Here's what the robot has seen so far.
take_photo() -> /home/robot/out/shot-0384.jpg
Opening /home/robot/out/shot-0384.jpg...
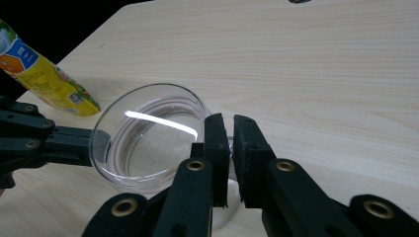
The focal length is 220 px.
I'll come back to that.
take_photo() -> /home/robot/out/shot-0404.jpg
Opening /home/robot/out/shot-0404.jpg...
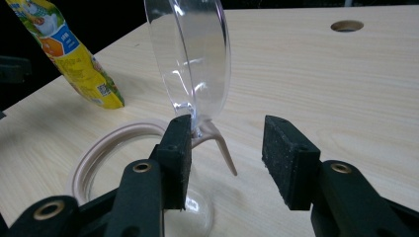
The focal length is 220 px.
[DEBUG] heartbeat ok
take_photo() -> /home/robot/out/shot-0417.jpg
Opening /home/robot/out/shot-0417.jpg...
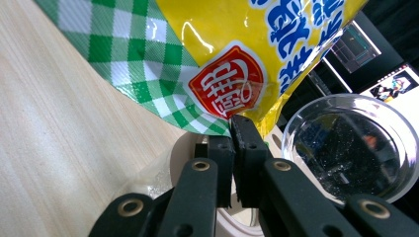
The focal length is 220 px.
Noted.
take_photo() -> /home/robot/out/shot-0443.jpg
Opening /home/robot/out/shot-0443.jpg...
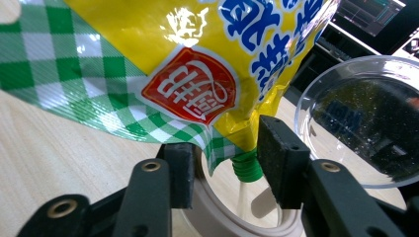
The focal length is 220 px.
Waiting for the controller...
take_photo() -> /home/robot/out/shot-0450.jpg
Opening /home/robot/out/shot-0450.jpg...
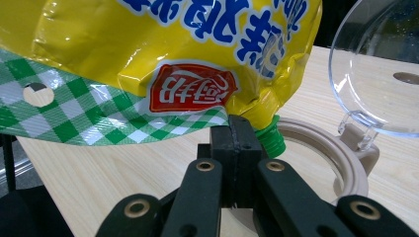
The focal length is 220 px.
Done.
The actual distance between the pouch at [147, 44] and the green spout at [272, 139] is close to 8.2 centimeters.
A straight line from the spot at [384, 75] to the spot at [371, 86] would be 0.8 centimeters long.
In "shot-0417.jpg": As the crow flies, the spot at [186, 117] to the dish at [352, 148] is 13.5 centimeters.
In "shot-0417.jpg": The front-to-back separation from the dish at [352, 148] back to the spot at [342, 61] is 141.4 centimeters.
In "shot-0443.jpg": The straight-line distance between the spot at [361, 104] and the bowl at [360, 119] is 1.0 centimeters.
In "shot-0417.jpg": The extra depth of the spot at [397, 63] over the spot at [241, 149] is 135.7 centimeters.
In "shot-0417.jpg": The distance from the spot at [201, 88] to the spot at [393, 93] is 186.6 centimeters.
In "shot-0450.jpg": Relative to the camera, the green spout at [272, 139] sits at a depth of 12.0 centimeters.
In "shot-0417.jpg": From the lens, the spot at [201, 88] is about 10.1 centimeters away.
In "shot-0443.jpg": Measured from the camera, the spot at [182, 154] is 7.9 centimeters away.
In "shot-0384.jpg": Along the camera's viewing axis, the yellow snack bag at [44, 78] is 29.5 centimeters out.
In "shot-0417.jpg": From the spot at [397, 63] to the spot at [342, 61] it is 32.1 centimeters.
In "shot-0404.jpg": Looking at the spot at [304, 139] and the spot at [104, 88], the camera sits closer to the spot at [304, 139].
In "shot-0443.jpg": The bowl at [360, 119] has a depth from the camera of 14.0 centimeters.
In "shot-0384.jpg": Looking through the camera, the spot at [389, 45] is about 25.9 centimeters away.
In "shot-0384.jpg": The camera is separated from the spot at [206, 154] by 7.6 centimeters.
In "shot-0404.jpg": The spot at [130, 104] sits 35.1 centimeters from the camera.
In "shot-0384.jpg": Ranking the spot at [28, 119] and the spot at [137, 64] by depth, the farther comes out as the spot at [137, 64].
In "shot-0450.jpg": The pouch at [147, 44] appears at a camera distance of 10.1 centimeters.
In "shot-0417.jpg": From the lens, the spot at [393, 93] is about 146.0 centimeters away.
